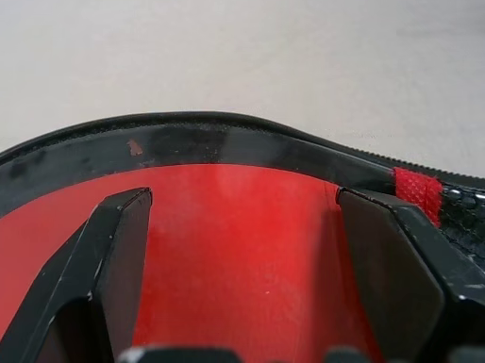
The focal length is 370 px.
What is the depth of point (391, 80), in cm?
16.5
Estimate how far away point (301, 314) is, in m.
0.092
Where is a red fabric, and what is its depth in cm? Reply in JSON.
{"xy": [419, 189], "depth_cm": 9.8}
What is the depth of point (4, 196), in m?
0.126
